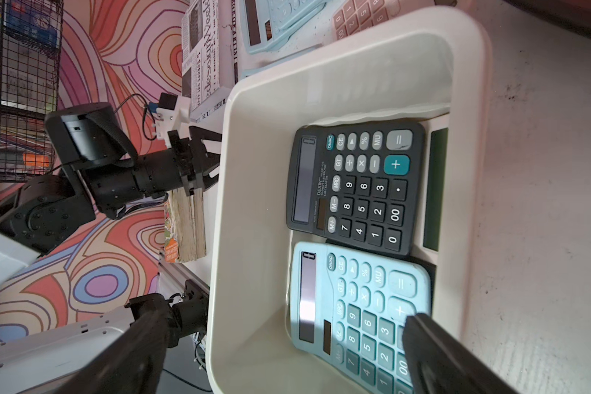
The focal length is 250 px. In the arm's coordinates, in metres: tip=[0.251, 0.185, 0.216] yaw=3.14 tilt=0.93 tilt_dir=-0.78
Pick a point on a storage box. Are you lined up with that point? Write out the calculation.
Storage box: at (478, 158)
Spot straight below the gripper: (418, 272)
Error right in the image ~ 0.056 m
Error up in the image ~ 0.064 m
Image right, in the arm's axes = (cos(yaw), sin(yaw)) = (cos(3.14), sin(3.14)) = (-1.000, 0.002)
Image up, in the arm's axes = (-sin(yaw), cos(yaw)) = (-0.002, -1.000)
Move = error right * image right + error up * image up = 0.056 * (-1.000, 0.002) + 0.064 * (-0.002, -1.000) = (-0.056, -0.064) m
New position = tip + move = (0.251, 0.185) + (-0.056, -0.064) = (0.195, 0.121) m
Length of the move = sqrt((-0.056)**2 + (-0.064)**2) = 0.085 m
Lined up (within 0.02 m)? 0.085 >= 0.02, so no
